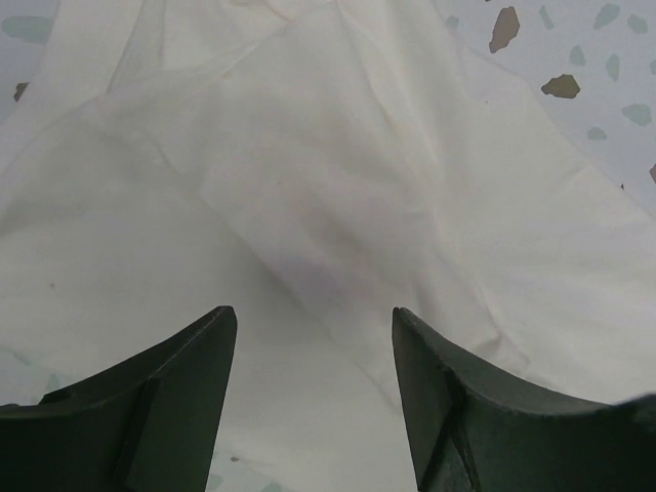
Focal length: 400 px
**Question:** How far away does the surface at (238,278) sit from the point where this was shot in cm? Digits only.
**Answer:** 19

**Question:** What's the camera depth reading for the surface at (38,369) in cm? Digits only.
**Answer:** 19

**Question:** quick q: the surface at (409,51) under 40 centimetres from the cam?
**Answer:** yes

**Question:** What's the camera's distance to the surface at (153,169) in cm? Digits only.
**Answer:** 17

